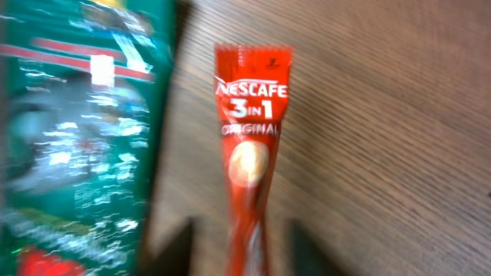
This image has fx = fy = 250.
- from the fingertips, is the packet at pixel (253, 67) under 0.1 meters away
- yes
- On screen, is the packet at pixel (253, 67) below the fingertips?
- no
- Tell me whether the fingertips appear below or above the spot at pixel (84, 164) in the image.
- below
